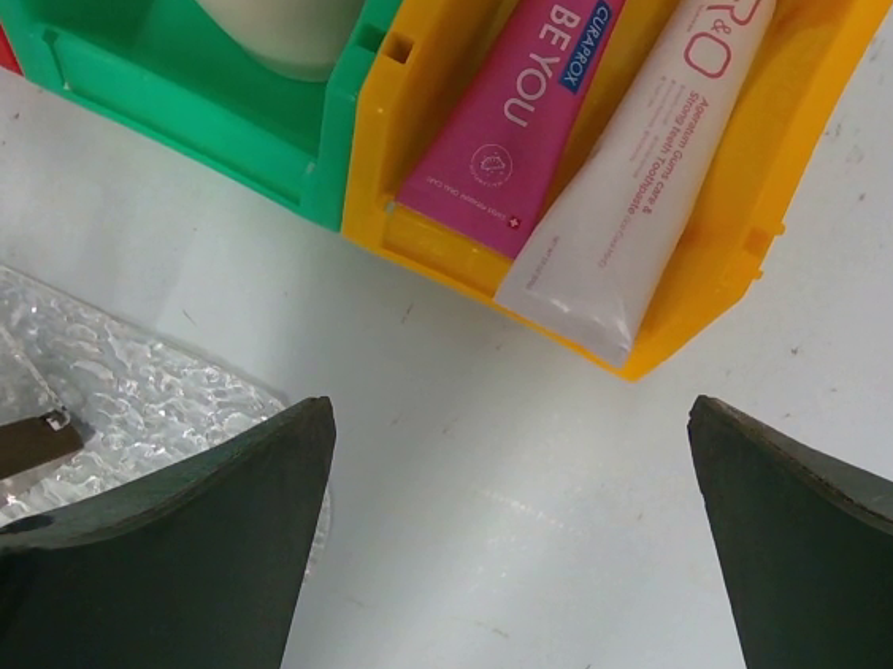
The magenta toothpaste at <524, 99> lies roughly eleven centimetres from the fingertips.
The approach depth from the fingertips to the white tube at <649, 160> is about nine centimetres.
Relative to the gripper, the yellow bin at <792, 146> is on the right.
